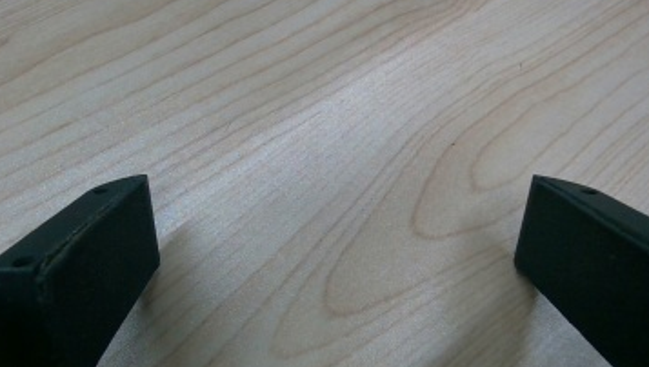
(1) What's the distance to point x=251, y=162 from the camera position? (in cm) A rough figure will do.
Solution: 8 centimeters
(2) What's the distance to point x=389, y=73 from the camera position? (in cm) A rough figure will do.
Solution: 10 centimeters
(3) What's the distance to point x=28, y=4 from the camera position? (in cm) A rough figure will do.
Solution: 10 centimeters
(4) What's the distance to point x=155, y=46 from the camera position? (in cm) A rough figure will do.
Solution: 10 centimeters
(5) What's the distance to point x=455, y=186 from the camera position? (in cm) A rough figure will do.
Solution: 8 centimeters
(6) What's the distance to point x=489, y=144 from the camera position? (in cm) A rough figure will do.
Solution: 9 centimeters
